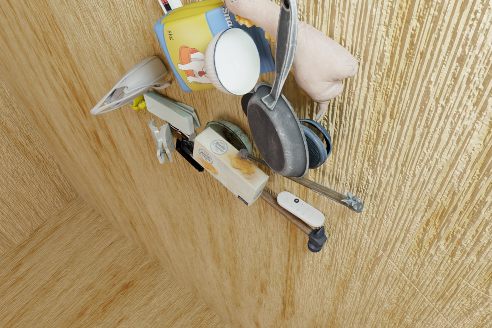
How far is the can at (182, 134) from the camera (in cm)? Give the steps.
Edges: (168, 123), (196, 133)
True size parallel to the image plane ≈ 8.8 cm
Apparent size = √((196 − 168)² + (133 − 123)²) = 30 px
Focal length ≈ 420 px
Distance from the camera = focal length × true size / apparent size = 420 × 8.8 / 30 = 123.2 cm
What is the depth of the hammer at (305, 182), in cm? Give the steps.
Edges: (240, 149), (363, 207)
True size parallel to the image plane ≈ 30.5 cm
Apparent size = √((363 − 240)² + (207 − 149)²) = 136 px
Distance from the camera = focal length × true size / apparent size = 420 × 30.5 / 136 = 94.2 cm
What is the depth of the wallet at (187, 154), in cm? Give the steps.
Edges: (176, 140), (204, 168)
True size parallel to the image plane ≈ 12.3 cm
Apparent size = √((204 − 176)² + (168 − 140)²) = 40 px
Distance from the camera = focal length × true size / apparent size = 420 × 12.3 / 40 = 129.2 cm
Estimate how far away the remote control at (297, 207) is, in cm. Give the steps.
Edges: (277, 194), (323, 224)
True size parallel to the image plane ≈ 13.8 cm
Apparent size = √((323 − 277)² + (224 − 194)²) = 55 px
Distance from the camera = focal length × true size / apparent size = 420 × 13.8 / 55 = 105.4 cm
